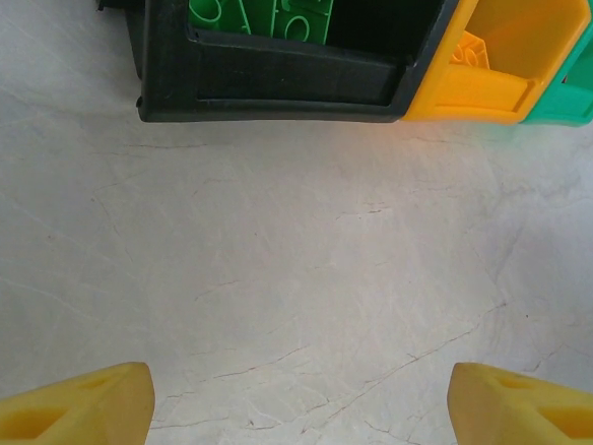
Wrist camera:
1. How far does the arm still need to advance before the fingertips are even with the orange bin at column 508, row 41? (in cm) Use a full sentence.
Ignoring sideways offset, the orange bin at column 508, row 41 is ahead of the fingertips along the gripper's pointing direction by 21.1 cm.
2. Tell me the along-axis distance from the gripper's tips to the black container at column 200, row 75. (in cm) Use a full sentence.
Depth-wise, along the approach, the black container at column 200, row 75 lies in front of the fingers by 6.2 cm.
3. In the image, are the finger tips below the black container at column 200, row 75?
Yes.
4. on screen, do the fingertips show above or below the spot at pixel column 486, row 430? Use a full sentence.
In the photo, the fingertips are above the spot at pixel column 486, row 430.
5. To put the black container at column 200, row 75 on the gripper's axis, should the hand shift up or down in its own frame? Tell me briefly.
Move the gripper up.
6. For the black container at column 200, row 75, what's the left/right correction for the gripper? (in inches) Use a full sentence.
Seen from the wrist camera, the black container at column 200, row 75 is offset from the fingertips by 1.2 in left.
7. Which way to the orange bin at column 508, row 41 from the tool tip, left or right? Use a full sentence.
To bring the tool in line with the orange bin at column 508, row 41, nudge it right.
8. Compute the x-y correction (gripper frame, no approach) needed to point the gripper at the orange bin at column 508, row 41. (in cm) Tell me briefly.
Move 13.3 cm right and 7.3 cm up.
